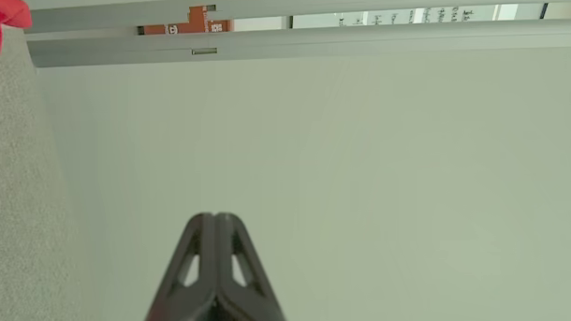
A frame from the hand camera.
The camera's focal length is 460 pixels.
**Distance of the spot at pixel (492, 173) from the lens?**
The picture puts the spot at pixel (492, 173) at a depth of 30.4 in.

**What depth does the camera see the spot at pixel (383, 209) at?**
Along the camera's viewing axis, the spot at pixel (383, 209) is 31.0 in out.

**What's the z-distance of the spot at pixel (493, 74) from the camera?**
The distance between the lens and the spot at pixel (493, 74) is 26.9 in.

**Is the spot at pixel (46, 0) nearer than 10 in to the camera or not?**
no

